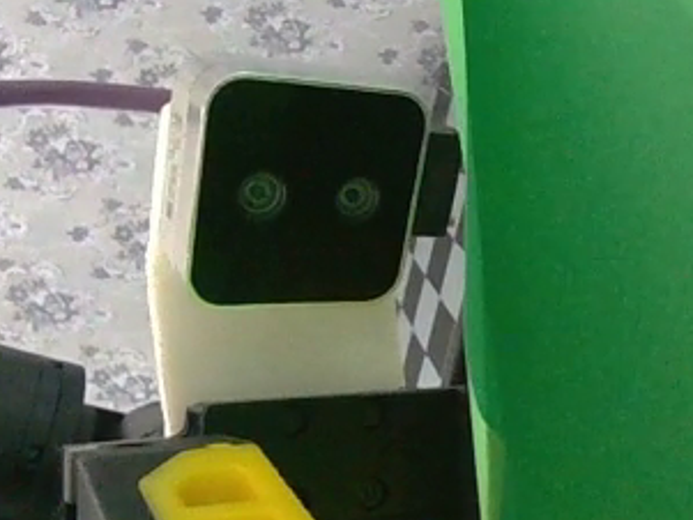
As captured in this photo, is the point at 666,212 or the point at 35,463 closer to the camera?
the point at 666,212

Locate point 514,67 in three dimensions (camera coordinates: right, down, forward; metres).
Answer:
(0.017, -0.019, 0.089)

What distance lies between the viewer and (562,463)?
10.0 cm

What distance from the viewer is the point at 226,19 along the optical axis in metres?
0.628

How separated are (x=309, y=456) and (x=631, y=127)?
0.100 metres

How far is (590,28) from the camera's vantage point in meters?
0.087

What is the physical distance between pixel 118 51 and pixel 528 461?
0.568m

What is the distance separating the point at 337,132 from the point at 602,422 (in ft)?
0.273

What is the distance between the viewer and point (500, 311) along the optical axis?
96 mm

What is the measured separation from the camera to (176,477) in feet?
0.419

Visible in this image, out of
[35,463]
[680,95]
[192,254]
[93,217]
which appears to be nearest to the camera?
[680,95]

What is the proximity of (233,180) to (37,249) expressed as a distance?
1.686 ft

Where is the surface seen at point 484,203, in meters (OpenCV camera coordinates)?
(0.015, -0.006, 0.093)

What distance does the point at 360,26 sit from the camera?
0.650 metres

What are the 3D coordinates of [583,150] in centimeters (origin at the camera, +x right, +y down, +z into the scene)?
(2.4, -1.1, 9.0)

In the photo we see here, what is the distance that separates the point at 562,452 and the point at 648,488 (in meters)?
0.011

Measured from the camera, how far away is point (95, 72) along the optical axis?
0.618 m

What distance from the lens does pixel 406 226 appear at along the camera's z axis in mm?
176

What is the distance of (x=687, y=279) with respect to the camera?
9.2 centimetres

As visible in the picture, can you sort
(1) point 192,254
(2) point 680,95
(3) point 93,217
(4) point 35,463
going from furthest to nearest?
(3) point 93,217 > (4) point 35,463 > (1) point 192,254 > (2) point 680,95

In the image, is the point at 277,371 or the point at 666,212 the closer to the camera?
the point at 666,212

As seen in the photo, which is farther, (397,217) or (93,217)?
(93,217)

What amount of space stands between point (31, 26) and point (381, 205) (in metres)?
0.497
